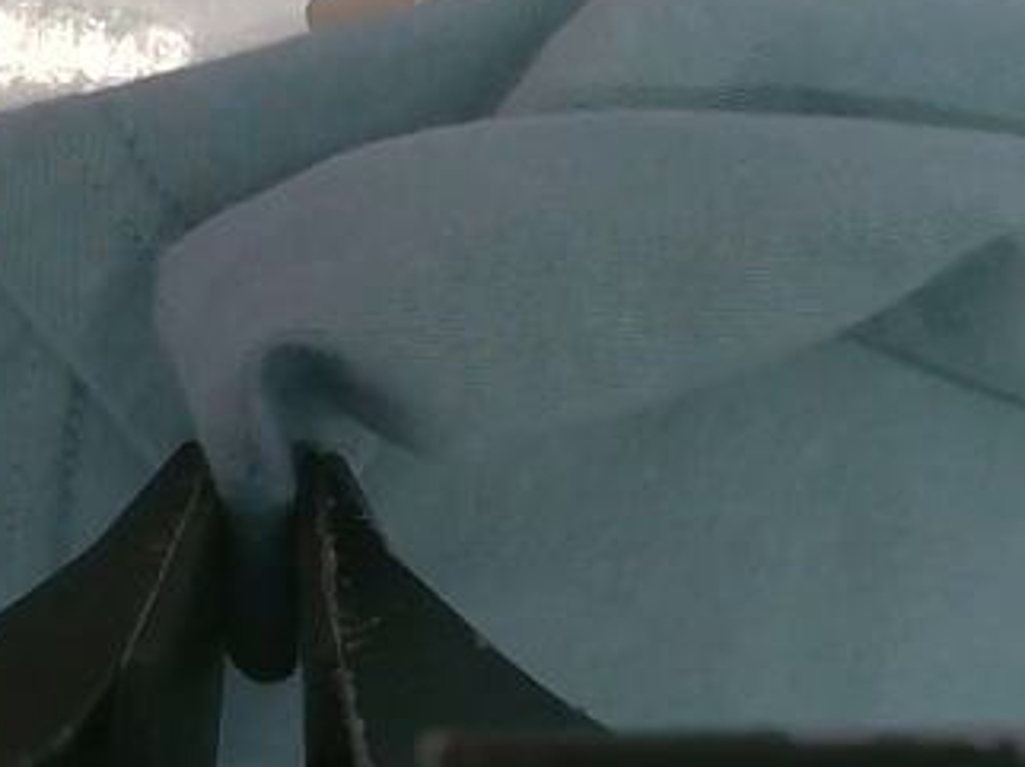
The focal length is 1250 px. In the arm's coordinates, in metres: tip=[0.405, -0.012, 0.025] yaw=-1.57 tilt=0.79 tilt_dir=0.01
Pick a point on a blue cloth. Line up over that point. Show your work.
Blue cloth: pixel (816, 348)
Going straight down, the gripper lands at: (264, 476)
Offset right in the picture ≈ 0.069 m
Offset up in the picture ≈ 0.015 m
Picture right, in the arm's axes = (cos(yaw), sin(yaw)) = (cos(-1.57), sin(-1.57)) = (0.001, -1.000)
Picture up, in the arm's axes = (-sin(yaw), cos(yaw)) = (1.000, 0.001)
Move = offset right · picture right + offset up · picture up = 0.069 · (0.001, -1.000) + 0.015 · (1.000, 0.001) = (0.015, -0.069) m
Goal = tip + move = (0.405, -0.012) + (0.015, -0.069) = (0.420, -0.081) m
Length of the move = √(0.015² + (-0.069)²) = 0.071 m
Lined up before moving (within 0.02 m)? 0.071 ≥ 0.02, so no
